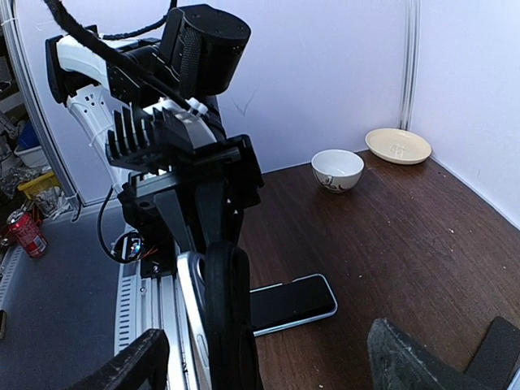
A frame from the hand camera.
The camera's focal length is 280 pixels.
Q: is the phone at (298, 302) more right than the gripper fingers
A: Yep.
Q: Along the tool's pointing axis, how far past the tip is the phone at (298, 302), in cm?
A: 22.8
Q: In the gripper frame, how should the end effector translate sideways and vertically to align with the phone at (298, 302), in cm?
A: 4.9 to the right and 21.9 down
